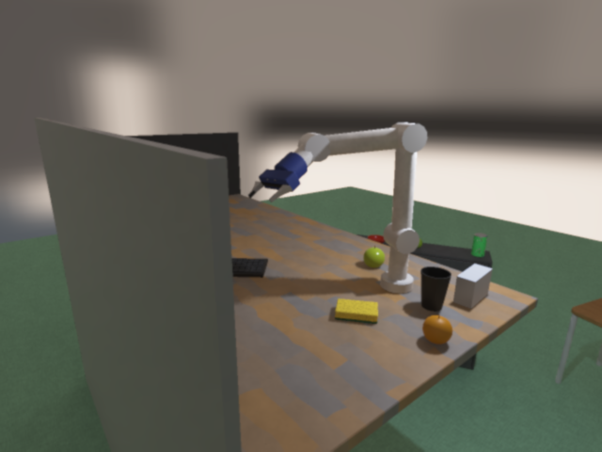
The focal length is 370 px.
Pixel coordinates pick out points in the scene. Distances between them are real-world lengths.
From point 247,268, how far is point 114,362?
1.508ft

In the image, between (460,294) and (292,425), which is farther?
(460,294)

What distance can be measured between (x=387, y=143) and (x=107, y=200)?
68.3 cm

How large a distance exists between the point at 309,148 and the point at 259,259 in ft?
1.558

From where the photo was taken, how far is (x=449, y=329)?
0.837 metres

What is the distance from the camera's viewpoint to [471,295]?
1007mm

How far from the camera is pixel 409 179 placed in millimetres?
1012

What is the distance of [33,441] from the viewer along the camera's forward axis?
1680 millimetres

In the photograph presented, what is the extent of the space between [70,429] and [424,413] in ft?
5.604

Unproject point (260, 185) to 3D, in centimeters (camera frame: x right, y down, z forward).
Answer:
(-11.1, -11.1, 100.2)

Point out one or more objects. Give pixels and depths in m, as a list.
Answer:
- box (472, 285): 1.000 m
- sponge (356, 311): 0.950 m
- cup (434, 287): 0.974 m

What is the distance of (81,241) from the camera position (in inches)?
44.45

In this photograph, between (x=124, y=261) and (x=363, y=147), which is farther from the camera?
(x=363, y=147)

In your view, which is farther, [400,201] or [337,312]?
[400,201]

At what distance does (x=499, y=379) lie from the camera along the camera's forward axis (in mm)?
2091

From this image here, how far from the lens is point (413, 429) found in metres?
1.758

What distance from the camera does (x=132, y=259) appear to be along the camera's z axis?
2.074ft

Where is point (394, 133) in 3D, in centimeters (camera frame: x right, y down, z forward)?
(24.8, -24.6, 98.2)
